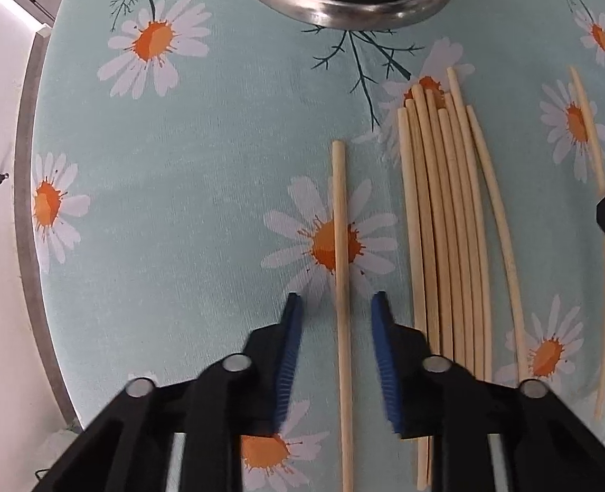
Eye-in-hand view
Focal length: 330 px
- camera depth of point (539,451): 1.7 in.
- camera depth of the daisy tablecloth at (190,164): 5.1 in.
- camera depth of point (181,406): 2.9 in.
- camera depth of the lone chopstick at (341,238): 5.1 in.
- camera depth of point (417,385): 2.9 in.
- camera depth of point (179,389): 3.1 in.
